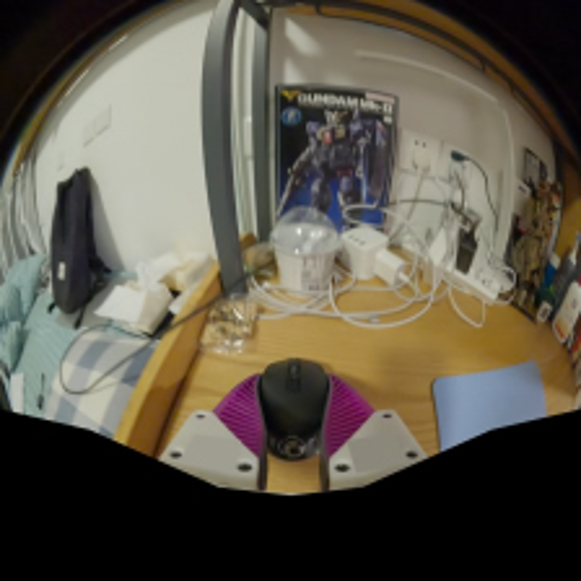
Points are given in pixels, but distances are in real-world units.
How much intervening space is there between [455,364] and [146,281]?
1.902 ft

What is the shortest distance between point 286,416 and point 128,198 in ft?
2.257

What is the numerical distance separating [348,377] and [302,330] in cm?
8.4

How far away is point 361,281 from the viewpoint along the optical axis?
0.353 metres

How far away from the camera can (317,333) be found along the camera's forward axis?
275 mm

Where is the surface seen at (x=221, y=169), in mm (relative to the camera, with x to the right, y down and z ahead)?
(-74, -128, 211)

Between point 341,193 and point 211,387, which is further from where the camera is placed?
point 341,193

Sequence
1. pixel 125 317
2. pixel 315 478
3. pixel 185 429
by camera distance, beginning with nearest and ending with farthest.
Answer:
pixel 185 429 → pixel 315 478 → pixel 125 317

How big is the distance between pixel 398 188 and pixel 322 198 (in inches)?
6.71

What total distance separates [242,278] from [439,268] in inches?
11.72

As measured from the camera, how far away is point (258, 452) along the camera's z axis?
2.88 inches

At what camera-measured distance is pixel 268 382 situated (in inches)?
5.09

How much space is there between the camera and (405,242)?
1.378 ft

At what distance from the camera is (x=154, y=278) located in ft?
1.430

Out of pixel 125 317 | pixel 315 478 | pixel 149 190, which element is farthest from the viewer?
pixel 149 190

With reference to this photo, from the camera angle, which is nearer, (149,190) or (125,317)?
(125,317)

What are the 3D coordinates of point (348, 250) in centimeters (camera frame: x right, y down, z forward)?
(9.2, -6.3, 35.2)

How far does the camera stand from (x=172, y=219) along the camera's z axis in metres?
0.520

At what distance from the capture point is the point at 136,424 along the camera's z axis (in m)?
0.133

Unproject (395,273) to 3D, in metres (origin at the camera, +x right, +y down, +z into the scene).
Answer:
(0.154, -0.024, 0.311)

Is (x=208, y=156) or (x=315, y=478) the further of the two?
(x=208, y=156)

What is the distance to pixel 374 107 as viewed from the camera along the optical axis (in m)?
0.241

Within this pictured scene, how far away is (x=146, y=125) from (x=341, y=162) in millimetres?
482
